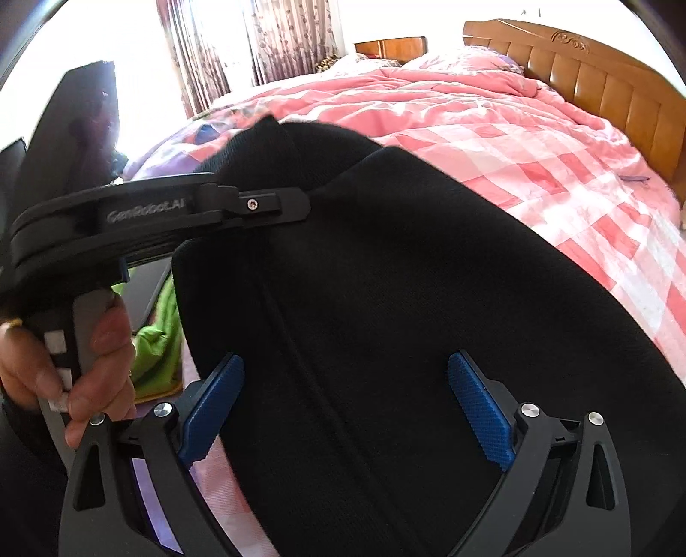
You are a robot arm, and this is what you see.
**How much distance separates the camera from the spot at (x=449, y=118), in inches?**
15.6 in

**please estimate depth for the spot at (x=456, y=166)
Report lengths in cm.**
23.4 cm

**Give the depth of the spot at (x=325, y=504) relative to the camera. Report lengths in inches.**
3.1 in

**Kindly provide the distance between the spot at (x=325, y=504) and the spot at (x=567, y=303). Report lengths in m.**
0.147 m

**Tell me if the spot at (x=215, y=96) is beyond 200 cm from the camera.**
yes

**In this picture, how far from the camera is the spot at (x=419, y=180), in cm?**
14.0 cm

